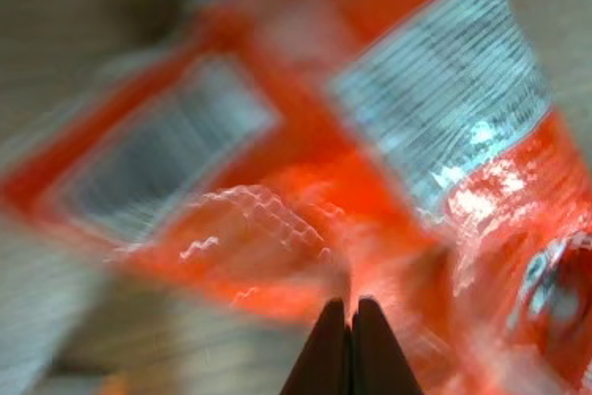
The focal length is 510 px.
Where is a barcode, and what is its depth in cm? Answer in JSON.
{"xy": [136, 182], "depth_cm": 9.3}
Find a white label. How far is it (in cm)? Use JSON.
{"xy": [441, 97], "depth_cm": 9.3}
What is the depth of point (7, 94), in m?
0.124
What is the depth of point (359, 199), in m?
0.096
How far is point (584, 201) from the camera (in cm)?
11.6
